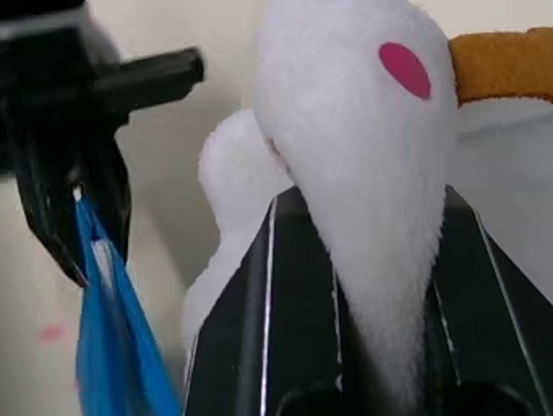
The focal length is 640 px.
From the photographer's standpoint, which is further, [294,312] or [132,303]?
[132,303]

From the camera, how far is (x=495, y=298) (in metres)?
0.062

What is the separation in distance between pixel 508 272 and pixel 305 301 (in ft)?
0.071

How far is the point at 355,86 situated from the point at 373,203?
0.048 feet

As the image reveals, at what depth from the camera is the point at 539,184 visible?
33.4cm

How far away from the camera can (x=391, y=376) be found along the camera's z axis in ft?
0.206

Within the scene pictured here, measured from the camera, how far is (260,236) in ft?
0.234

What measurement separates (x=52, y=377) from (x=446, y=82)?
0.230m

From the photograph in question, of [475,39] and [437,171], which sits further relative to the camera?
[475,39]

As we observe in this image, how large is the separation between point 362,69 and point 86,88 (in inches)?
7.14

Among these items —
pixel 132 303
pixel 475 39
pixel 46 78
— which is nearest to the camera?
pixel 475 39

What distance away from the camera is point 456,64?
8.9 cm

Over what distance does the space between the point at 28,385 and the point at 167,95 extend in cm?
12.9

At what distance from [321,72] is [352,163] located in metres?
0.014

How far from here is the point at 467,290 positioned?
0.206ft

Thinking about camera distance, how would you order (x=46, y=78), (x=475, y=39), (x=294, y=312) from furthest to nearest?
(x=46, y=78) > (x=475, y=39) > (x=294, y=312)

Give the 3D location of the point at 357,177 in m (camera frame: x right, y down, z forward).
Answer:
(0.009, -0.003, 0.068)

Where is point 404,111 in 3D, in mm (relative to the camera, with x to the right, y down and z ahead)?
(15, -11, 72)

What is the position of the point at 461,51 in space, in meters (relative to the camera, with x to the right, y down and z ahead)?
(0.027, -0.023, 0.091)

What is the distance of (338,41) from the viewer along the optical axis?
0.259ft

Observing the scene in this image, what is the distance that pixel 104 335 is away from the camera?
167 millimetres

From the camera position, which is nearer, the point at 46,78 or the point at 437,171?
the point at 437,171

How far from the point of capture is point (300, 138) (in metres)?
0.074
